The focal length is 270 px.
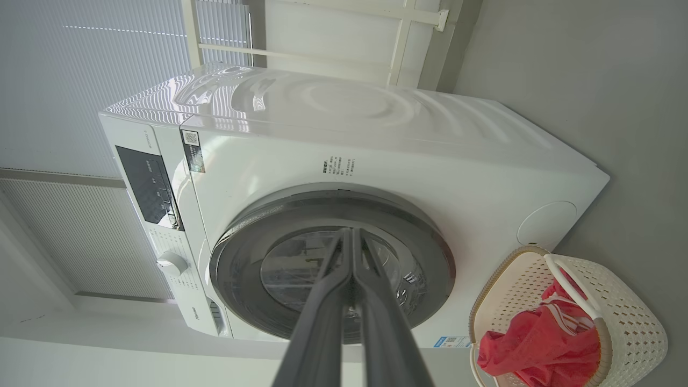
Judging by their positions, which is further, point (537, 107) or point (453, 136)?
point (537, 107)

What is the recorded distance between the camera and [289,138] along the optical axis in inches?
14.93

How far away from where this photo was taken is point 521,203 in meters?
0.444

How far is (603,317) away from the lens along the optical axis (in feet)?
0.991

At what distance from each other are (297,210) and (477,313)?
46.1 centimetres

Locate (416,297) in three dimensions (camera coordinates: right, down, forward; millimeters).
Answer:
(153, 168, 547)

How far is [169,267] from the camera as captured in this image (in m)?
0.548

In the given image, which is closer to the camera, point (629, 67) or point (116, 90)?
point (629, 67)

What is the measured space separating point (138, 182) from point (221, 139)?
18.2 centimetres

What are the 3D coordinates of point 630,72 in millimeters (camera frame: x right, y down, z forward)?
(495, -249, 418)

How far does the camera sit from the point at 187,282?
585 millimetres

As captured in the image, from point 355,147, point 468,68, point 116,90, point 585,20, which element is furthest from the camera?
point 116,90

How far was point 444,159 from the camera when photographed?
39.7 cm

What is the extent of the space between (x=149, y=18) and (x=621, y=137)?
1.629 metres

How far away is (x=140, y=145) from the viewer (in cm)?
39.0

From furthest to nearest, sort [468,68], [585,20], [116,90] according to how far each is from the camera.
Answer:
[116,90] → [468,68] → [585,20]

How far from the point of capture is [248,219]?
0.414m

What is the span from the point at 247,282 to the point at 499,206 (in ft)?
1.619

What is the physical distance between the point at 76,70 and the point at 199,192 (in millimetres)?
1377

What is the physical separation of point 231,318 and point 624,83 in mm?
928

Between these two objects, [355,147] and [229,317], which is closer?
[355,147]

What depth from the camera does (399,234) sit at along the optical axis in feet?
1.424

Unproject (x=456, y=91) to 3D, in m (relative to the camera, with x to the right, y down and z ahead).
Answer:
(0.460, -0.507, 1.048)
